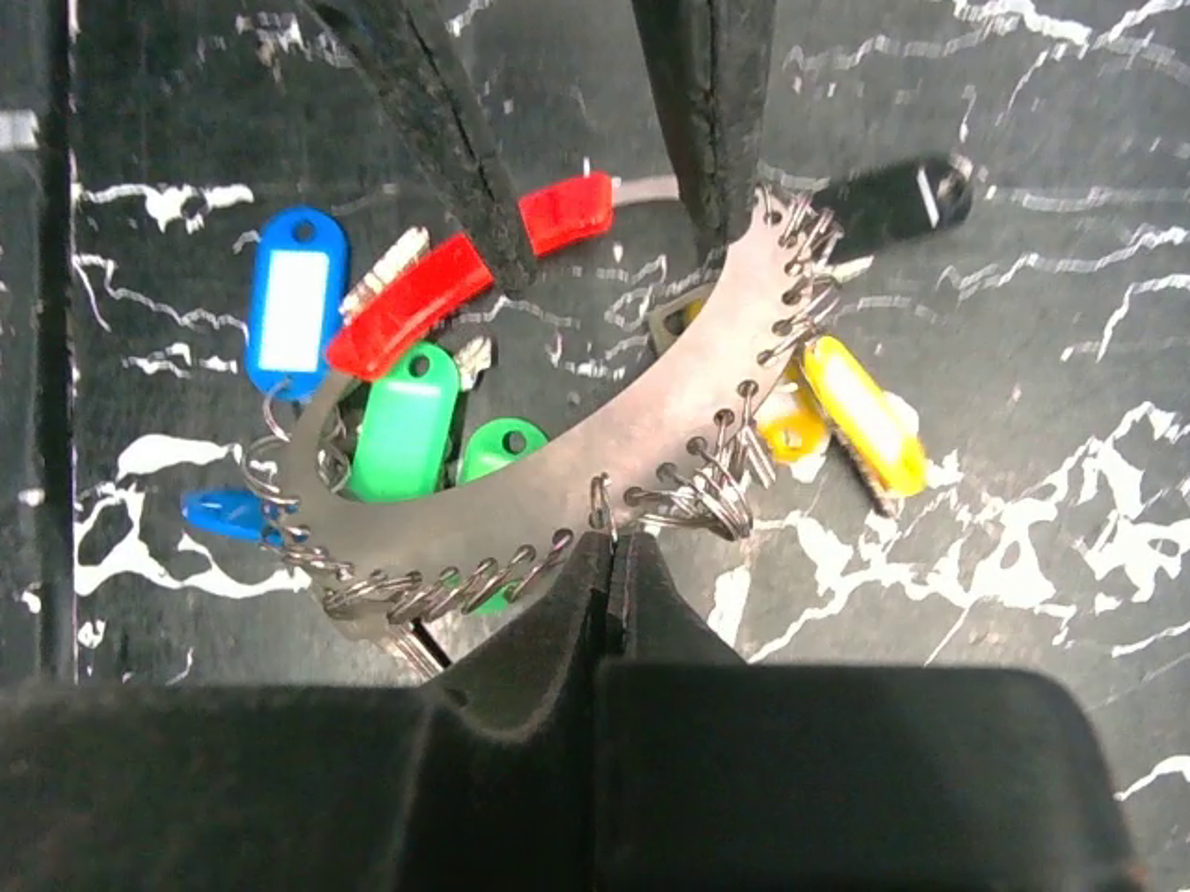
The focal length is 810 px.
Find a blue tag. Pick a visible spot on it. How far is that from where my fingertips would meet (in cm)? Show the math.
Where the fingertips would meet: pixel (615, 549), depth ≈ 14.9 cm
Blue tag: pixel (304, 246), depth ≈ 19.8 cm
Forward = object depth - fingertip depth = 19.8 - 14.9 = 4.9 cm
Right of the fingertips ≈ -7.9 cm
Down from the fingertips ≈ -6.9 cm
Distance = sqrt(forward^2 + right^2 + down^2) = sqrt(4.9^2 + (-7.9)^2 + (-6.9)^2) = 11.6 cm
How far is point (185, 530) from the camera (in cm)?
20.1
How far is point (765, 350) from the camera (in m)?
0.172
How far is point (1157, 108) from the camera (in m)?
0.218
